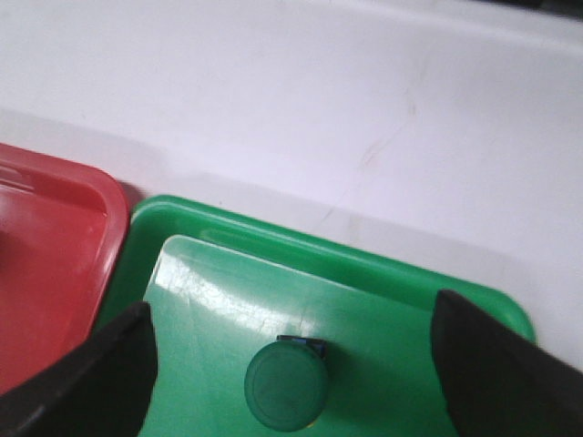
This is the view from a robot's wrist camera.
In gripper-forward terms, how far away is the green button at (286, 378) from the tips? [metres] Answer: 0.063 metres
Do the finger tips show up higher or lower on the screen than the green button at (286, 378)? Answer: higher
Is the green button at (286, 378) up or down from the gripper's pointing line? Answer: down
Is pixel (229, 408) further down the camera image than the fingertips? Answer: yes
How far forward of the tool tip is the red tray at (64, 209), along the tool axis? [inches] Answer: 7.6 inches
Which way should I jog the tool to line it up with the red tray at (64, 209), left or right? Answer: left
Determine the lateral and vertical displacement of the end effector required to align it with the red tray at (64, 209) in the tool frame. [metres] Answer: left 0.160 metres / down 0.040 metres
